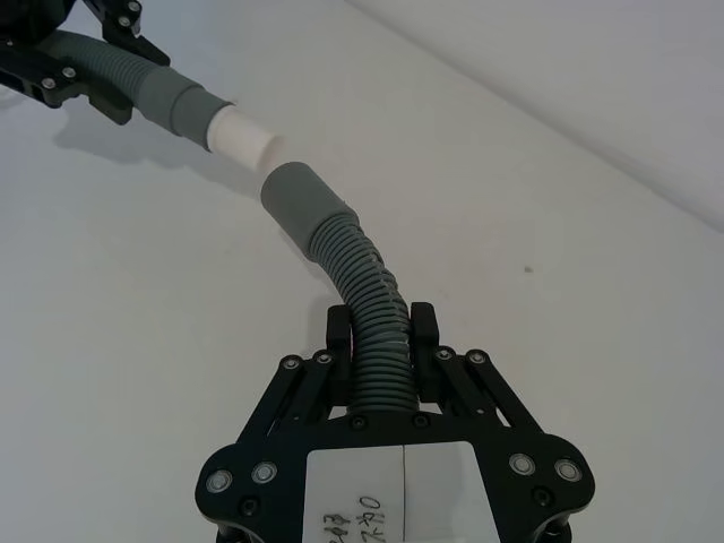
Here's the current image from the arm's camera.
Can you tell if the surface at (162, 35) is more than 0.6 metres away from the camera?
No

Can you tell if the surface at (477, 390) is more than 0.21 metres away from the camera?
No

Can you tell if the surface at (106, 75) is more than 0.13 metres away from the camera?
Yes

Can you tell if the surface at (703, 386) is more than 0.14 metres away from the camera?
Yes

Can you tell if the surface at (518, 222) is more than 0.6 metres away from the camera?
No

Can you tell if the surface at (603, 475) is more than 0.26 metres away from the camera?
No

